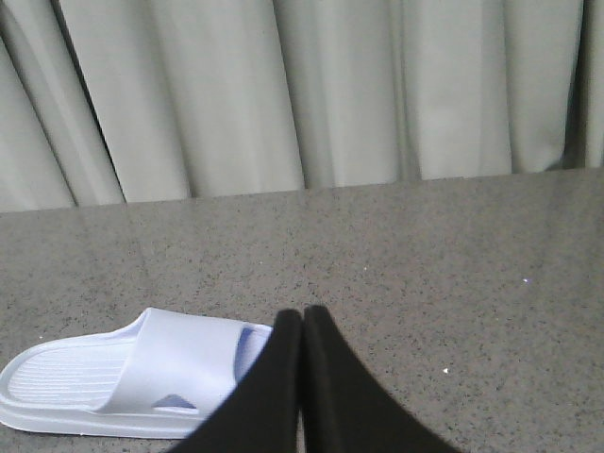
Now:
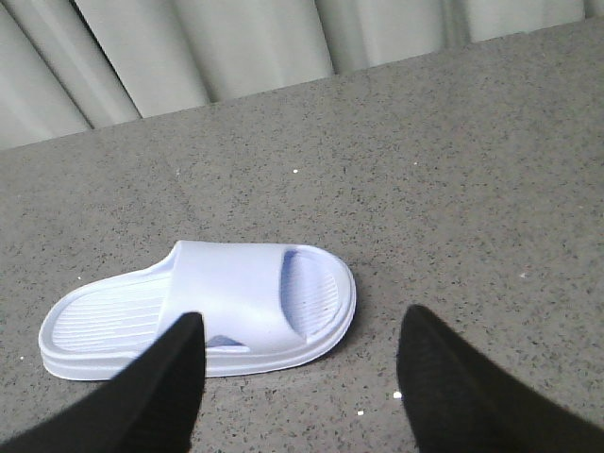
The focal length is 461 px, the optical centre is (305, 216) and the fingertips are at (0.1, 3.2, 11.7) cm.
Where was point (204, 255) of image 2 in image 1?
[169, 323]
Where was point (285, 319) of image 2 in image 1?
[236, 385]
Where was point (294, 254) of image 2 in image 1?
[251, 332]
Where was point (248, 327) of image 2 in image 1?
[201, 389]
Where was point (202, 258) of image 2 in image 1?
[167, 326]
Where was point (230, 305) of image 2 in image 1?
[188, 367]
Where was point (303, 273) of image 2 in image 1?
[257, 349]
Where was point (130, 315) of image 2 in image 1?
[89, 374]
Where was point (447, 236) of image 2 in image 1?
[386, 331]
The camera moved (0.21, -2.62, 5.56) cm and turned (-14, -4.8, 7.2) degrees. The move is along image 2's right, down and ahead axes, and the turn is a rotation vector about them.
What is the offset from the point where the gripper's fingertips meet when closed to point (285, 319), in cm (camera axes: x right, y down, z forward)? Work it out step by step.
Match in image 1: (236, 385)
Lens distortion: small
Without the rotation = (236, 385) rotated by (14, 4.8, -7.2) degrees = (291, 269)
Shift in y = 269 - 319 = -50 px
Pixels from centre = 269 - 216 = 53 px
Depth = (focal length × move down - pixels from centre × move ahead) / shift = (461 × (-2.62) - 53 × 5.56) / (-50) = (-1207.82 - 294.68) / (-50) = -1502.5 / (-50) = 30.1 cm
Right of the camera = (x - centre x) × depth / focal length = (285 - 305) × 30.1 / 461 = -1.3 cm
Down from the camera = (y - centre y) × depth / focal length = (319 - 216) × 30.1 / 461 = 6.7 cm
Offset = (right, down, depth) - fingertips = (-1.3, 6.7, 30.1) - (0.1, 3.2, 11.7) = (-1.4, 3.5, 18.4) cm
Would the fingertips close on that exact spot? no
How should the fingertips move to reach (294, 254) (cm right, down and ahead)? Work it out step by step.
Match in image 1: (251, 332)
Lens distortion: small
Without the rotation = (251, 332) rotated by (14, 4.8, -7.2) degrees = (298, 220)
Shift in y = 220 - 254 = -34 px
Pixels from centre = 220 - 216 = 4 px
Depth = (focal length × move down - pixels from centre × move ahead) / shift = (461 × (-2.62) - 4 × 5.56) / (-34) = (-1207.82 - 22.24) / (-34) = -1230.06 / (-34) = 36.2 cm
Right of the camera = (x - centre x) × depth / focal length = (294 - 305) × 36.2 / 461 = -0.9 cm
Down from the camera = (y - centre y) × depth / focal length = (254 - 216) × 36.2 / 461 = 3.0 cm
Offset = (right, down, depth) - fingertips = (-0.9, 3.0, 36.2) - (0.1, 3.2, 11.7) = (-1.0, -0.2, 24.5) cm
Would the fingertips close on that exact spot? no
